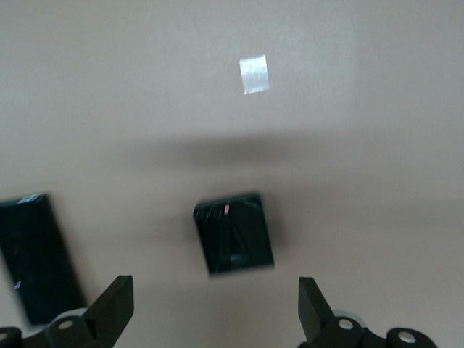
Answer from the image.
Prompt: can u tell if the long slim black phone at 37,257 is left or right of gripper
Response: Left.

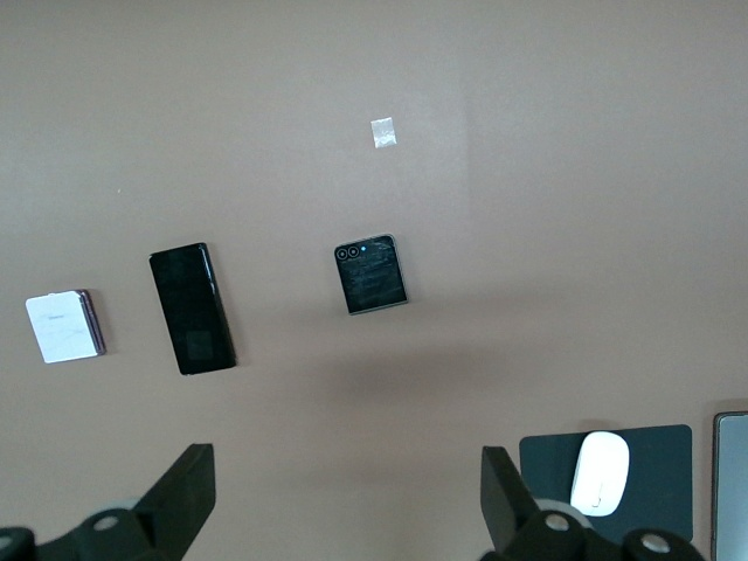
Prompt: can u tell if the long slim black slab at 193,306 is left or right of gripper
Response: Left.

